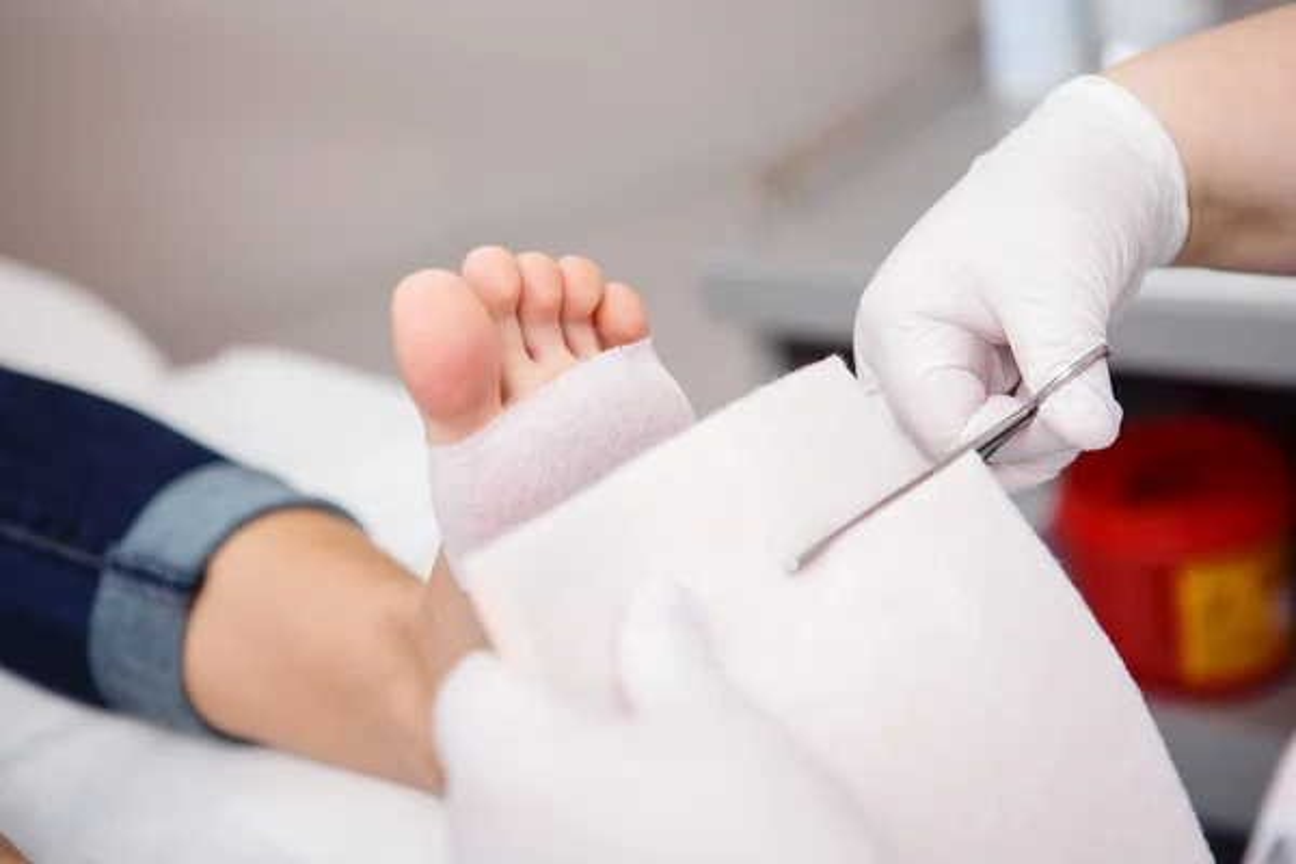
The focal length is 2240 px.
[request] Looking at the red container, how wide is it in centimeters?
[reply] 12.3 centimeters
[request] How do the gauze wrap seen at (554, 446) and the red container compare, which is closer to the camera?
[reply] the gauze wrap
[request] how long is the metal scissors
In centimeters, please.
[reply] 13.0 centimeters
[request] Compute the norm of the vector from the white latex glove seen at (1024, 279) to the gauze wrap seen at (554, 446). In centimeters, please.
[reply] 18.8 centimeters
